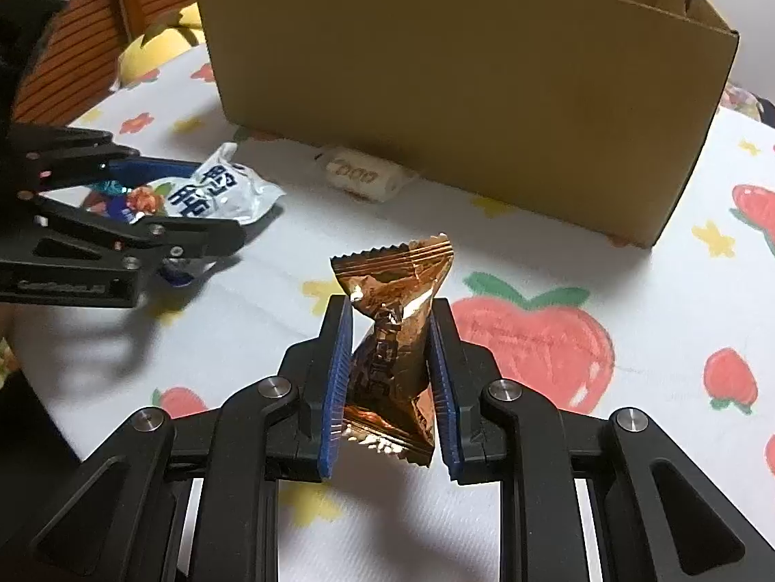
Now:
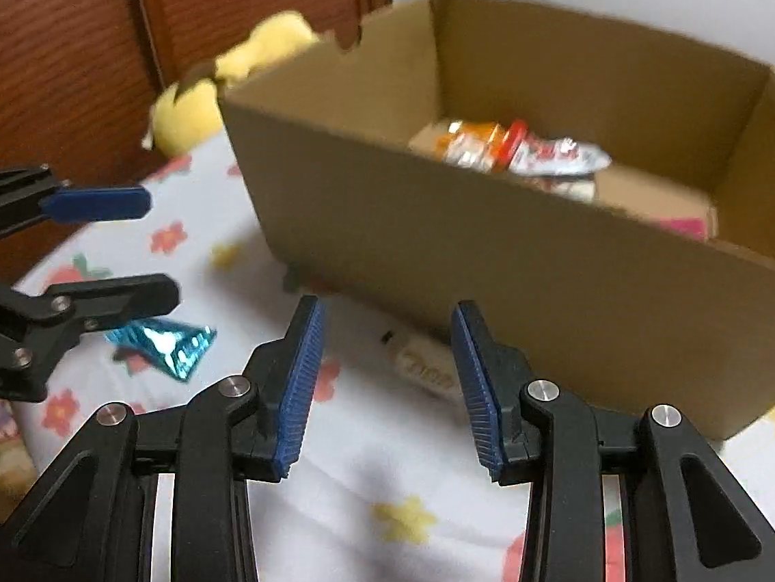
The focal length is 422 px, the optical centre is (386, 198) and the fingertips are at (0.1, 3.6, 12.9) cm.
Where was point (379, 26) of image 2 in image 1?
out of view
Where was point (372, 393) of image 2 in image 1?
[305, 198]
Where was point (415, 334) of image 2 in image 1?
[344, 150]
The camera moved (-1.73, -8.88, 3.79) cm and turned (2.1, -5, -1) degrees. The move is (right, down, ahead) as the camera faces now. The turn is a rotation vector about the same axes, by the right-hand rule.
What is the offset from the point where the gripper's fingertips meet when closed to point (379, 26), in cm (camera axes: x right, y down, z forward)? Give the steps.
In image 1: out of view, so can't triangulate
Depth ≈ 28.5 cm
Right of the camera ≈ -0.5 cm
Down from the camera ≈ -12.4 cm
From the fingertips = (right, down, depth) - fingertips = (-0.5, -12.4, 28.5) - (0.1, 3.6, 12.9) = (-0.6, -16.0, 15.6) cm
Between the fingers? no
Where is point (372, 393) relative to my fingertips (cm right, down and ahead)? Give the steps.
In image 1: (305, 198)
Lens distortion: too large to triangulate
Depth ≈ 19.4 cm
Right of the camera ≈ -0.7 cm
Down from the camera ≈ 9.7 cm
From the fingertips = (right, down, depth) - fingertips = (-0.7, 9.7, 19.4) - (0.1, 3.6, 12.9) = (-0.8, 6.1, 6.5) cm
Between the fingers? no
